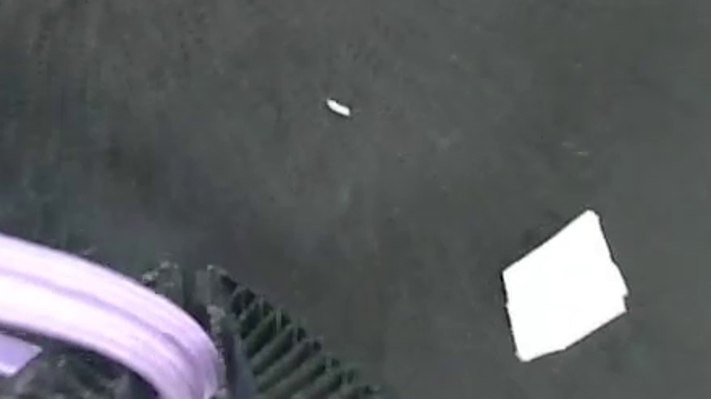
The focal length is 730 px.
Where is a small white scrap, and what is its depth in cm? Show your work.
Pixel: (567, 288)
Opposite edges: (509, 321), (611, 258)
Size in the image = √((611 - 509)² + (321 - 258)²) = 120 px
Physical size ≈ 2.4 cm
Depth = focal length × physical size / size in the image = 730 × 2.4 / 120 = 14.6 cm
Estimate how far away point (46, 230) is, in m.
0.121
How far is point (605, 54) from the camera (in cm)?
13.3
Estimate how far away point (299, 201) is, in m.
0.129
